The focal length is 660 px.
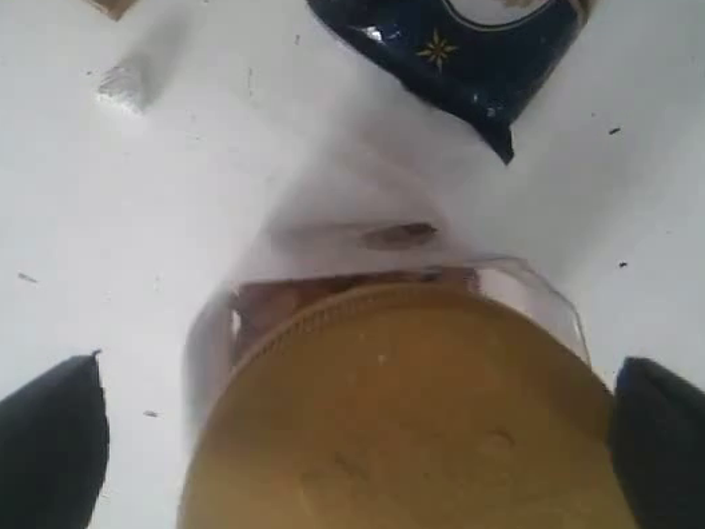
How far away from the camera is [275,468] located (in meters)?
0.12

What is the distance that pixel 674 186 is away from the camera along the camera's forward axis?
284 millimetres

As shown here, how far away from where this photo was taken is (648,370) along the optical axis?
110mm

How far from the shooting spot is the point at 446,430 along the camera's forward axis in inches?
4.70

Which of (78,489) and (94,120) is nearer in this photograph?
(78,489)

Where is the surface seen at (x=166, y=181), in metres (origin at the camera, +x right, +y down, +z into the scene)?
(-0.078, -0.035, 0.274)

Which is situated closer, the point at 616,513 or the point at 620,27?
the point at 616,513

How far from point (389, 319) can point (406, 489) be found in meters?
0.03

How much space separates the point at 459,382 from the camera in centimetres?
11.9

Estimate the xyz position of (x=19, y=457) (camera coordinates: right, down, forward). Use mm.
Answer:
(-45, 26, 92)

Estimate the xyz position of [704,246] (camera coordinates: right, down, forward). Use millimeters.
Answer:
(153, -8, 288)

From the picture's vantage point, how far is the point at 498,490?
0.12m

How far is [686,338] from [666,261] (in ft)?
0.12

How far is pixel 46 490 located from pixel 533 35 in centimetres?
22.2

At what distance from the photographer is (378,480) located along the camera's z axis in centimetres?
12.0

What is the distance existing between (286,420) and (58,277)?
194 millimetres

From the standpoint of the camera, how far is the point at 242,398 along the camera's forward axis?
12.1 cm

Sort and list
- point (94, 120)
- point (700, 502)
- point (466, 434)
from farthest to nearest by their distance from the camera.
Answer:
1. point (94, 120)
2. point (466, 434)
3. point (700, 502)

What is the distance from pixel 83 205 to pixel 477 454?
0.697 feet

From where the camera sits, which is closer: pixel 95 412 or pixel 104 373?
pixel 95 412

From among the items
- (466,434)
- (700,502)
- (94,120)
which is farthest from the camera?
(94,120)

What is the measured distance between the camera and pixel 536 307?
28.8 centimetres

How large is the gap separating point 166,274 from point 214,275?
0.066 feet
